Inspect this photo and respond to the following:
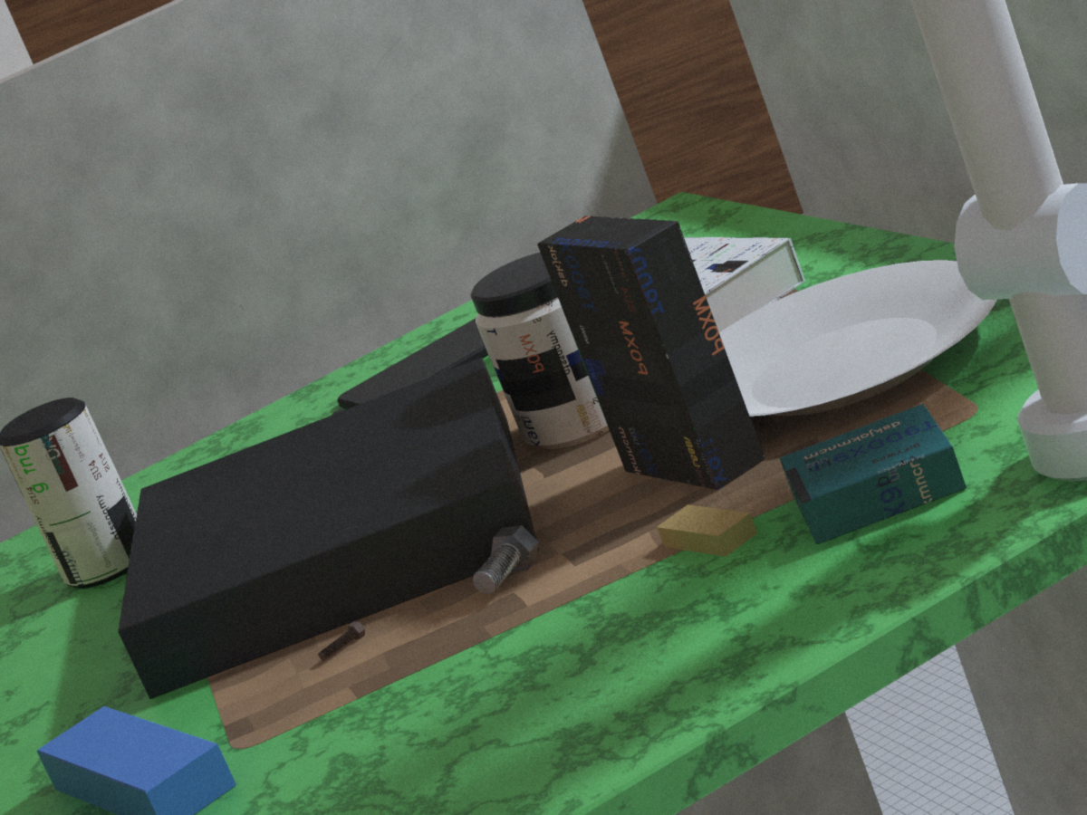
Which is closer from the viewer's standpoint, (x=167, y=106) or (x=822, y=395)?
(x=822, y=395)

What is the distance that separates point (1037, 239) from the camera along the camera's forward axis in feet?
4.479

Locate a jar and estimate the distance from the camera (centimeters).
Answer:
(536, 356), 171.7 centimeters

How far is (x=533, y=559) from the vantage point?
62.27 inches

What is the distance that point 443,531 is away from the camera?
1590 millimetres

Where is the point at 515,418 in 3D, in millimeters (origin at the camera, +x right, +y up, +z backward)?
(-19, -8, -1760)

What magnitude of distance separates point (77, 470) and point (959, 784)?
1.412 m

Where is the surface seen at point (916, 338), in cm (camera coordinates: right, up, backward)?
(24.1, 4.5, -168.6)

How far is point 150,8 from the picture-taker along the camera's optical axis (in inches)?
188.26

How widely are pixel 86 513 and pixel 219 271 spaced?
370 mm

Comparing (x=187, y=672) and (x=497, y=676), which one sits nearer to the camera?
(x=497, y=676)

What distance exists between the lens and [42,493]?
1806mm

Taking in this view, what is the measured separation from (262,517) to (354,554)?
0.380 ft

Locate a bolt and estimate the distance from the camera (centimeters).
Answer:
(506,558), 156.4 centimeters

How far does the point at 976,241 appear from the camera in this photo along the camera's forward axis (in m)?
1.393

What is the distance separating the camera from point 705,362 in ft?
5.151

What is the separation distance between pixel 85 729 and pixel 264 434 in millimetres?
514

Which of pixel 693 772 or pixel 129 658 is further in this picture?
pixel 129 658

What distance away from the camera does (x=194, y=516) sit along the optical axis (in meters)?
1.733
